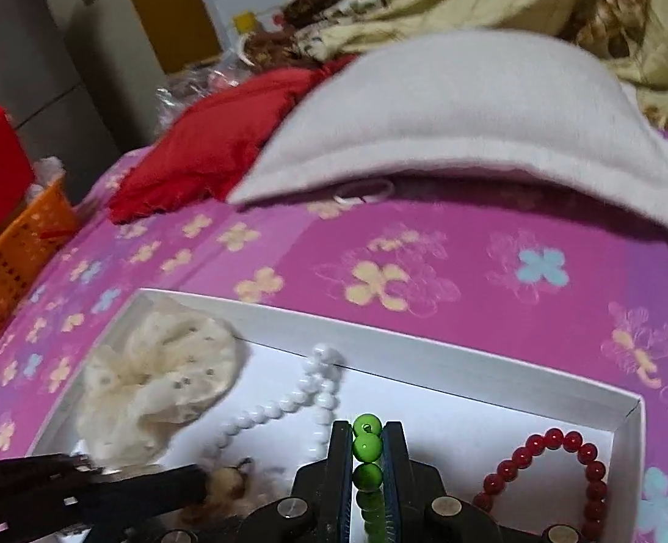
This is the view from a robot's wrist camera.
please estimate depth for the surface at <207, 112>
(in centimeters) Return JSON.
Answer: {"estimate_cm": 46.8}
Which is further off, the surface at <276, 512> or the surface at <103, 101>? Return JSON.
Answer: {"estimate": "surface at <103, 101>"}
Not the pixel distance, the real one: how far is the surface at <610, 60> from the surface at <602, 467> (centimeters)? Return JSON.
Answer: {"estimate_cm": 79.7}
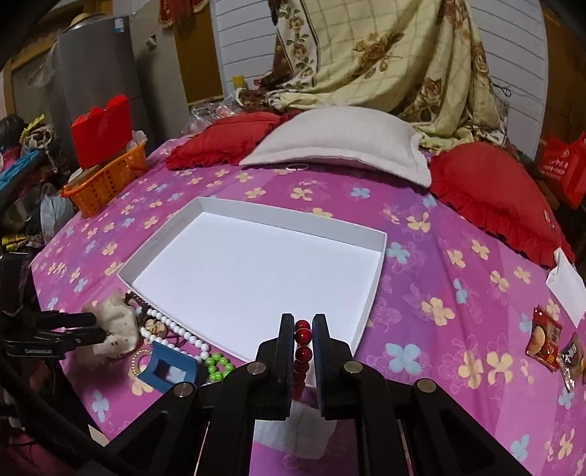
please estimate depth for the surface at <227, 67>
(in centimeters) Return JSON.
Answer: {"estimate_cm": 109.9}
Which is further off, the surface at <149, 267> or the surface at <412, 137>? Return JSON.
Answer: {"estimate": "surface at <412, 137>"}
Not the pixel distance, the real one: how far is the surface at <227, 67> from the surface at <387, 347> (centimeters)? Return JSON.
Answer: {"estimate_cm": 152.3}
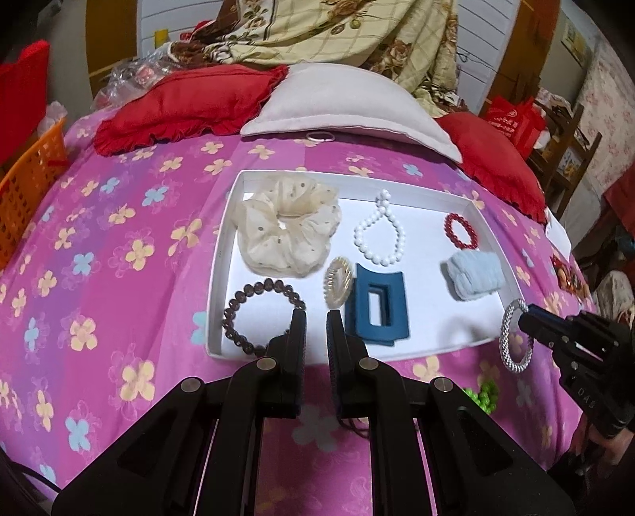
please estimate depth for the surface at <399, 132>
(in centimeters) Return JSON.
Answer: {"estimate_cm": 37.3}
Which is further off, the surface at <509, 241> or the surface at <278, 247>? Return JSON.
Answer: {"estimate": "surface at <509, 241>"}
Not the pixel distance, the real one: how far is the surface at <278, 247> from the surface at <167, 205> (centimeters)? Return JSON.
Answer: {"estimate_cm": 16.7}
